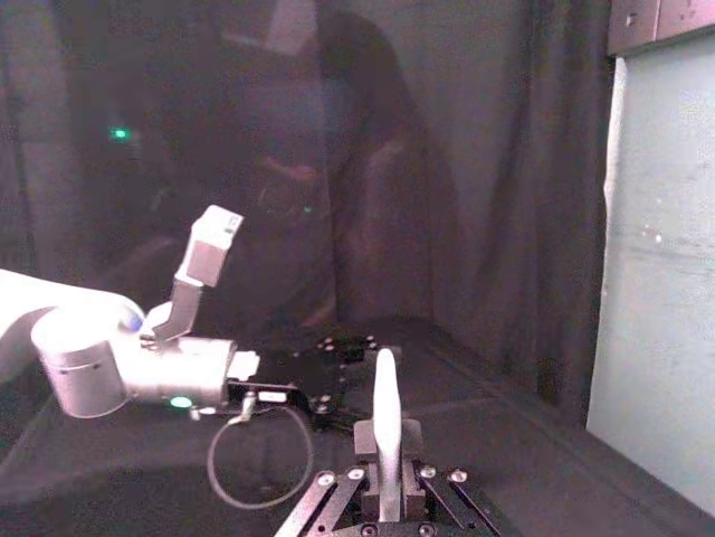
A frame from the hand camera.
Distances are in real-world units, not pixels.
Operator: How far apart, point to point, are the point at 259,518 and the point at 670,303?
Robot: 694 millimetres
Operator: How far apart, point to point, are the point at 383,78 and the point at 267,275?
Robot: 410 millimetres
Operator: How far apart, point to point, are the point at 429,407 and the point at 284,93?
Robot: 554 millimetres
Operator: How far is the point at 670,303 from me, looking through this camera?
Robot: 704 millimetres
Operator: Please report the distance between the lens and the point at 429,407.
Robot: 550 millimetres
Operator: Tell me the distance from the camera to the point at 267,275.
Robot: 825 millimetres
